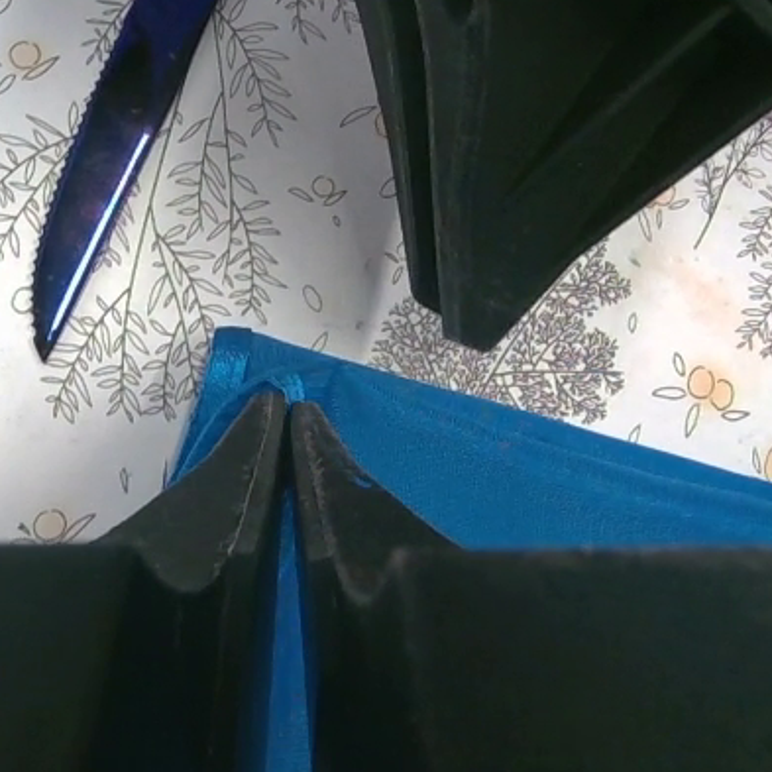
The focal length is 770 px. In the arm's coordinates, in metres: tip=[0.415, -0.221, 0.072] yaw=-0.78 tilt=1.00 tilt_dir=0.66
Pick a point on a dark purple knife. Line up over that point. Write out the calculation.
Dark purple knife: at (144, 71)
Going straight down, the gripper lands at: (285, 416)
Offset right in the picture ≈ -0.029 m
Offset up in the picture ≈ 0.086 m
Picture right, in the arm's axes = (cos(yaw), sin(yaw)) = (cos(-0.78), sin(-0.78)) = (0.711, -0.703)
Picture up, in the arm's axes = (-sin(yaw), cos(yaw)) = (0.703, 0.711)
Move = offset right × picture right + offset up × picture up = -0.029 × (0.711, -0.703) + 0.086 × (0.703, 0.711) = (0.040, 0.082) m
Target = tip + move = (0.415, -0.221) + (0.040, 0.082) = (0.455, -0.139) m
Distance to move = √(0.040² + 0.082²) = 0.091 m
Lined up to begin with (within 0.02 m)? 0.091 ≥ 0.02, so no
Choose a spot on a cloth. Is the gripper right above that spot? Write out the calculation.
Cloth: at (501, 478)
Going straight down, the gripper lands at: (285, 416)
Offset right in the picture ≈ 0.065 m
Offset up in the picture ≈ -0.017 m
Picture right, in the arm's axes = (cos(yaw), sin(yaw)) = (cos(-0.78), sin(-0.78)) = (0.711, -0.703)
Picture up, in the arm's axes = (-sin(yaw), cos(yaw)) = (0.703, 0.711)
Move = offset right × picture right + offset up × picture up = 0.065 × (0.711, -0.703) + (-0.017) × (0.703, 0.711) = (0.034, -0.058) m
Target = tip + move = (0.415, -0.221) + (0.034, -0.058) = (0.449, -0.279) m
Distance to move = √(0.034² + (-0.058)²) = 0.067 m
Lined up (within 0.02 m)? 0.067 ≥ 0.02, so no
